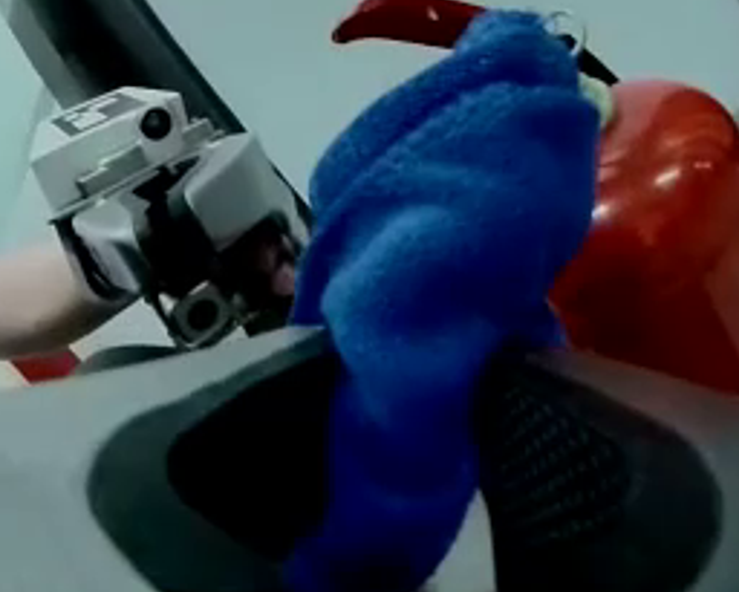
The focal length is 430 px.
The z-distance from the camera to the spot at 636,298 is 143 millimeters.
Measured from the camera, the spot at 581,122 is 82 millimeters away.
The camera sees the spot at 67,12 at a depth of 490 millimeters.
By my estimate, the spot at 365,223 is 95 millimeters from the camera.
The distance from the camera to the spot at 212,174 comes out to 152 millimeters.
Seen from the camera, of the spot at 267,151 and the spot at 668,148 the further one is the spot at 267,151.
